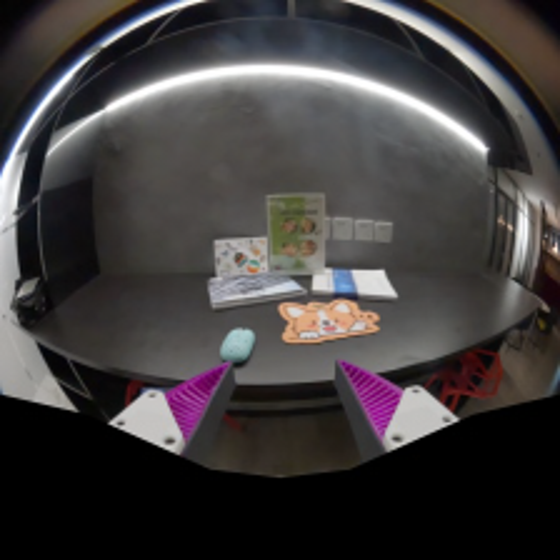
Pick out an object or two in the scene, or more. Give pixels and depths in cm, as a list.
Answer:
- small pale teal mouse (238, 346): 42.0 cm
- dark table (151, 321): 52.9 cm
- orange patterned mouse mat (326, 318): 57.5 cm
- upright green-and-white card (296, 233): 80.9 cm

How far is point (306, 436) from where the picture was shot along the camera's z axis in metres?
1.063

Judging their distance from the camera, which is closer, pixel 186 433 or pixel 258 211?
pixel 186 433

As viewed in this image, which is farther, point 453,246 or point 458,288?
point 453,246

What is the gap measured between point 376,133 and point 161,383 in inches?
44.97

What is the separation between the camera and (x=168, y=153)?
72.3 cm

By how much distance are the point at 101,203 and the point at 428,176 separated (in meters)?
1.639

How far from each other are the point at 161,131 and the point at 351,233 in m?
0.967

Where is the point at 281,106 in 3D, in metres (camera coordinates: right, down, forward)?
(0.003, -0.707, 0.682)

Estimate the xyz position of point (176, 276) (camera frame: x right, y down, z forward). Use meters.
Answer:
(-0.446, -0.013, 0.865)

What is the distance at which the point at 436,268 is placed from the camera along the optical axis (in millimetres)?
971

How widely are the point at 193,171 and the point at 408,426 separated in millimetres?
953

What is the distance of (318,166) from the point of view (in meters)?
0.790

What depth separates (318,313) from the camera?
1.967ft

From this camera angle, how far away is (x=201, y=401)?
0.102 m

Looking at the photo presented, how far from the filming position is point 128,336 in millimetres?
452

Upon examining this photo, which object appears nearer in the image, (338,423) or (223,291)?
(223,291)

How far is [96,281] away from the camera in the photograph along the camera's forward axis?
0.796 m
